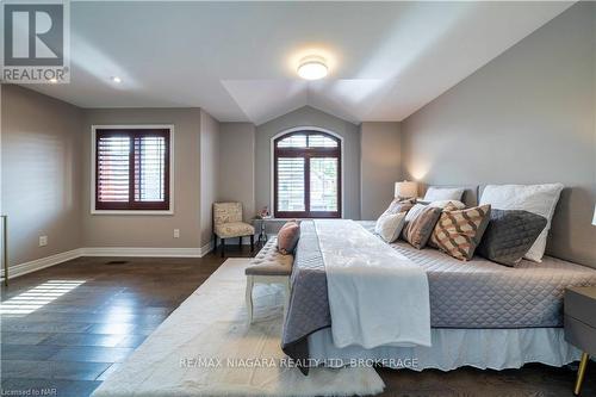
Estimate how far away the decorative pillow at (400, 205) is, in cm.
313.5
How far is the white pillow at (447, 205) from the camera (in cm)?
262.3
